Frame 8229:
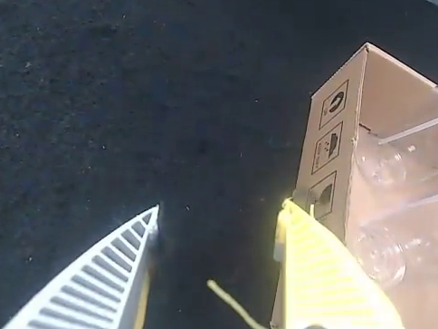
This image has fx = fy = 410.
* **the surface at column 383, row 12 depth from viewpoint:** 13.8 inches
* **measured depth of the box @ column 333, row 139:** 8.5 inches
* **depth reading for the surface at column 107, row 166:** 7.5 inches
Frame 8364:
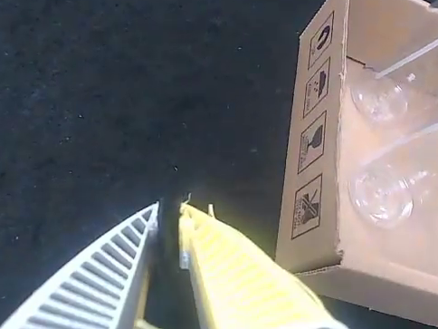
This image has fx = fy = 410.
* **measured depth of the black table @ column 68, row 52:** 7.7 inches
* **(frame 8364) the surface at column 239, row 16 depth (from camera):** 9.5 inches
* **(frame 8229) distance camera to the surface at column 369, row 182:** 10.1 inches
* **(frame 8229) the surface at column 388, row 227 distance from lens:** 9.7 inches
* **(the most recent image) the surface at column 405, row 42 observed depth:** 9.4 inches
